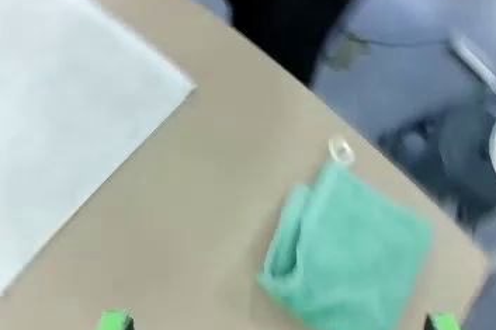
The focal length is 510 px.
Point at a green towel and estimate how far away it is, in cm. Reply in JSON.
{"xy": [347, 250], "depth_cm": 58.8}
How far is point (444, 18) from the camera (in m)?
1.973
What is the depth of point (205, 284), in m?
0.550
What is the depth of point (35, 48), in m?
0.561
